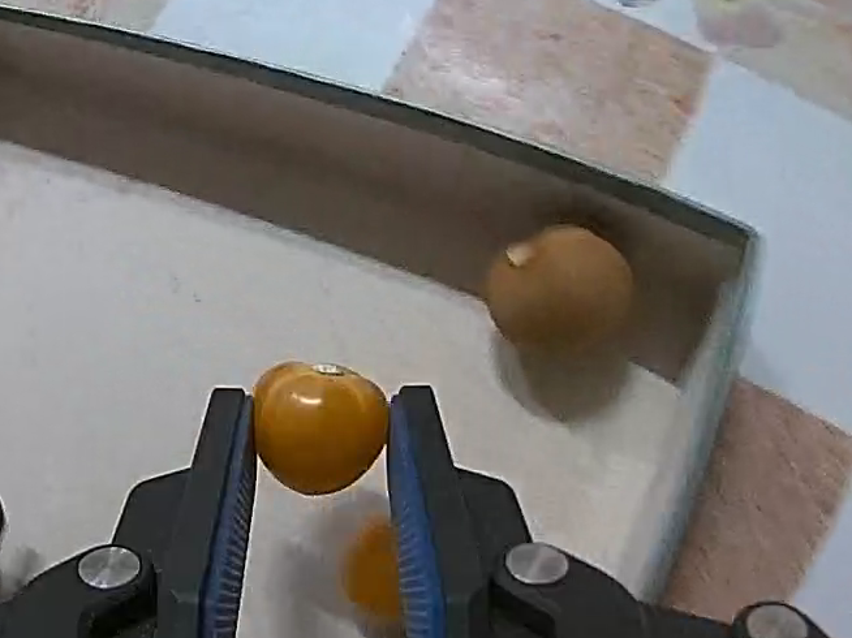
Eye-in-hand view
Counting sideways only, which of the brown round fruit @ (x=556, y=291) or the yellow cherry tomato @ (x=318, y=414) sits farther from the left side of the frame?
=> the brown round fruit
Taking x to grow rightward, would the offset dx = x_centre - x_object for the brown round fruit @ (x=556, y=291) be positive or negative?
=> negative
